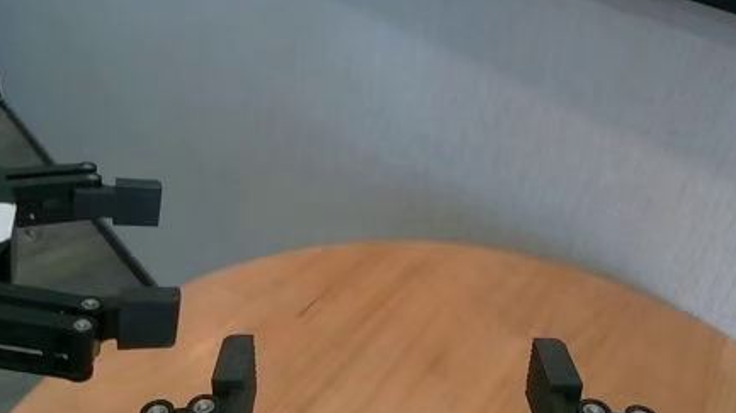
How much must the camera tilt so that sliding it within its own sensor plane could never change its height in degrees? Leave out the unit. 56
